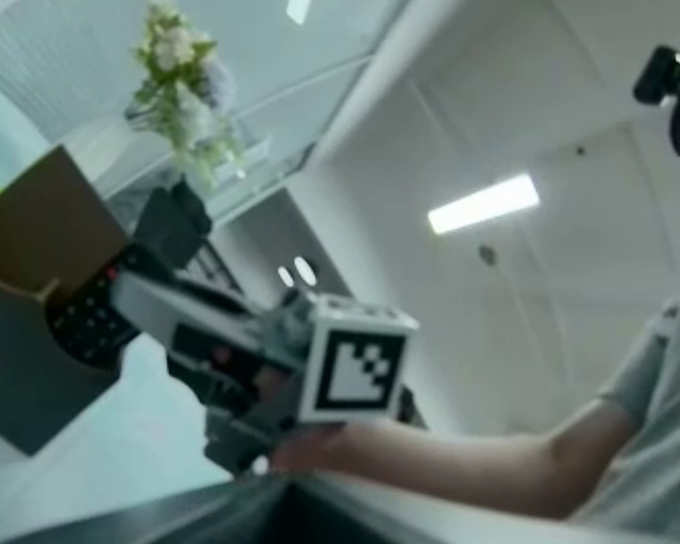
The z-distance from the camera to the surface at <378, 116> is 11 ft.
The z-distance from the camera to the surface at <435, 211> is 10 ft.
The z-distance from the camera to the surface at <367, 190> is 13 ft.
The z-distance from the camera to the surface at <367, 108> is 9 ft.
